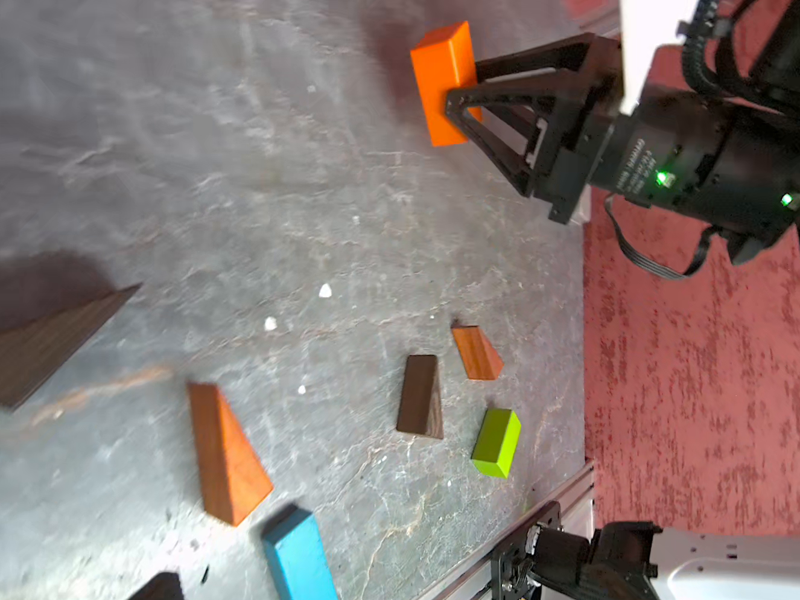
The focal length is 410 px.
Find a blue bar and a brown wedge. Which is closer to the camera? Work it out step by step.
Blue bar: pixel (306, 588), depth ≈ 24.0 cm
Brown wedge: pixel (227, 457), depth ≈ 18.7 cm
Depths: 18.7 < 24.0
Closer: brown wedge
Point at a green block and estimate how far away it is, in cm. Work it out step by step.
Location: (496, 443)
Edges: (487, 476), (505, 409)
Apparent size = sqrt((505 - 487)^2 + (476 - 409)^2) = 69 px
True size ≈ 6.8 cm
Depth = focal length * true size / apparent size = 410 * 6.8 / 69 = 40.4 cm
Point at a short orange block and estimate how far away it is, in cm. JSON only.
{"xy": [440, 81], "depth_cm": 26.5}
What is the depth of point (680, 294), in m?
0.667
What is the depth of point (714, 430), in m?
0.644
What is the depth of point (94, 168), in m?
0.174
